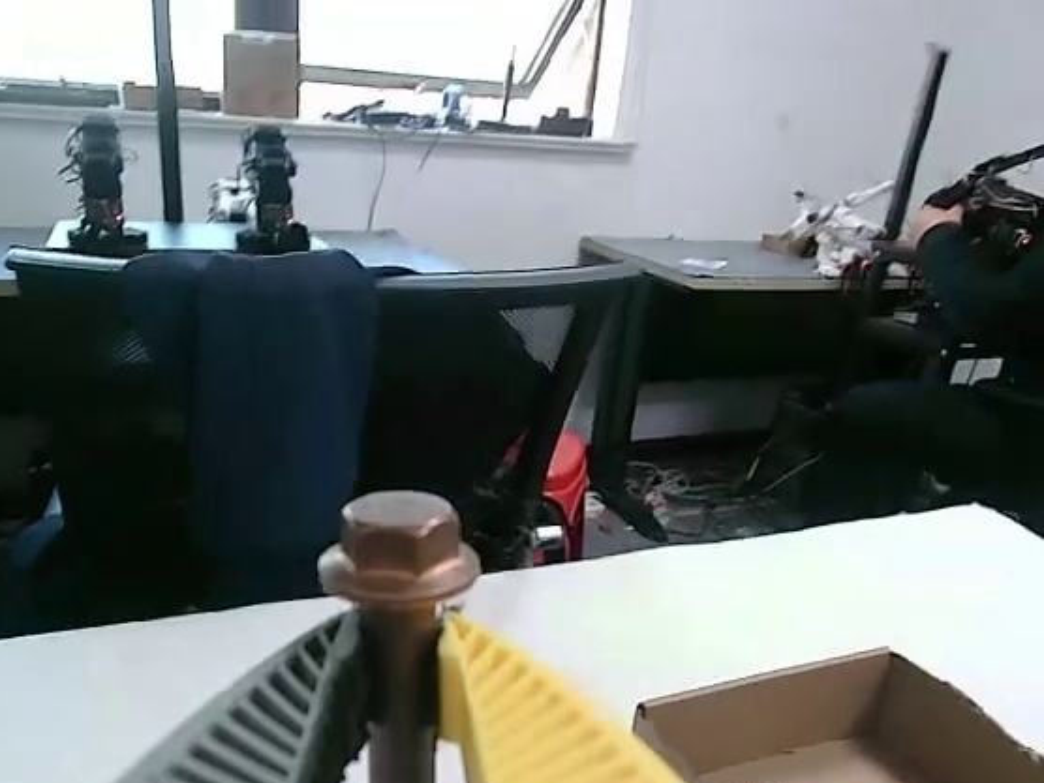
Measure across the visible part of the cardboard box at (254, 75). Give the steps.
Actual size ≈ 16.8 cm
Edges: (224, 75), (299, 75)
Size in the image = 299 - 224 = 75 px
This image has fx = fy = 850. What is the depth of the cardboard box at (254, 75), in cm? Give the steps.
Distance = focal length × actual size / size in the image = 850 × 16.8 / 75 = 190.4 cm
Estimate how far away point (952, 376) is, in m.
1.843
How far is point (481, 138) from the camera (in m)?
2.161
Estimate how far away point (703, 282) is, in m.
1.912
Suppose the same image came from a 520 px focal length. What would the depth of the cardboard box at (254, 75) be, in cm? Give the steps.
Distance = focal length × actual size / size in the image = 520 × 16.8 / 75 = 116.5 cm
